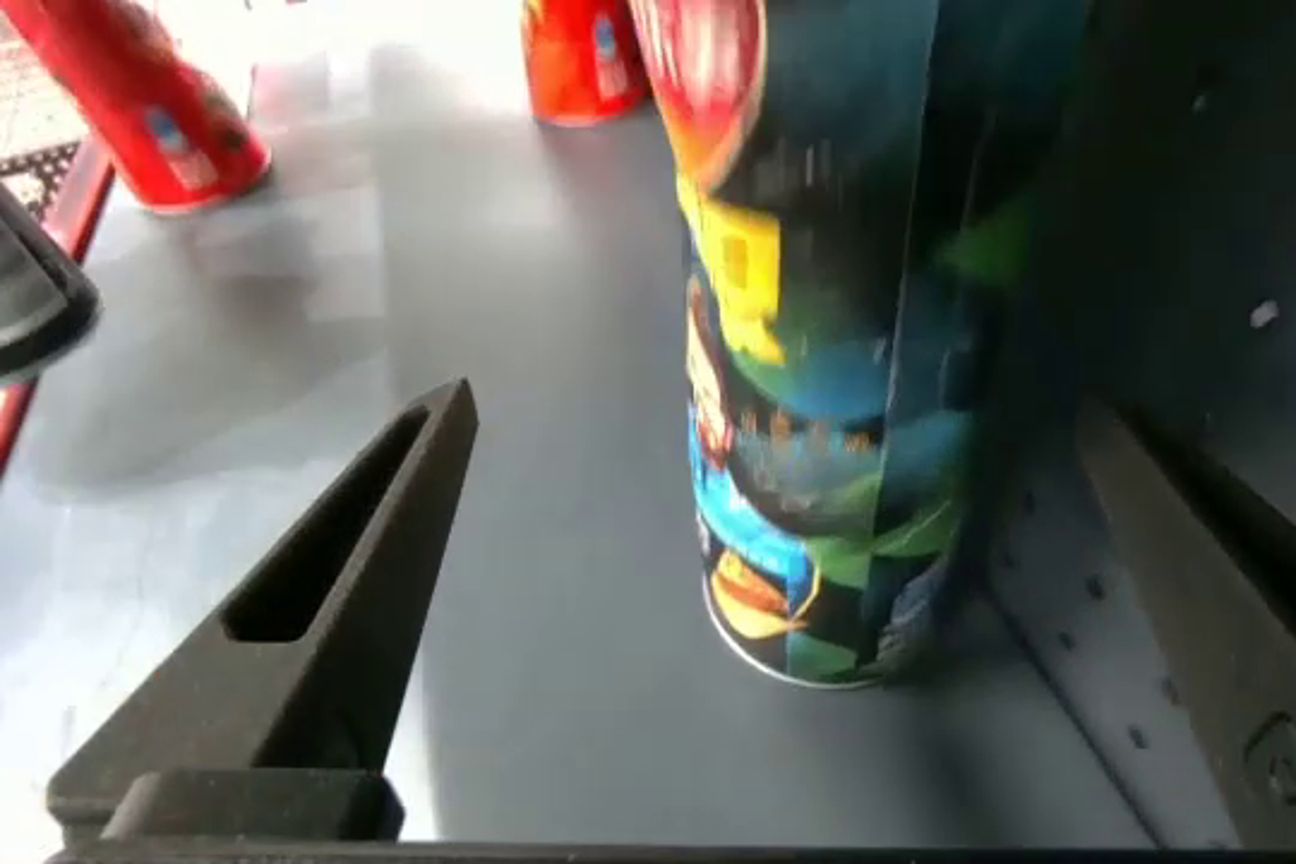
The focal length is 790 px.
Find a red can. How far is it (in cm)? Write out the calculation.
Location: (188, 154)
Edge pixels: (86, 121), (176, 57)
Apparent span = sqrt((176 - 86)^2 + (121 - 57)^2) = 110 px
Physical span ≈ 4.9 cm
Depth = focal length * physical span / apparent span = 790 * 4.9 / 110 = 35.2 cm
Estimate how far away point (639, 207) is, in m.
0.366
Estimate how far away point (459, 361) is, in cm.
30.7
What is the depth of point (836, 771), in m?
0.195
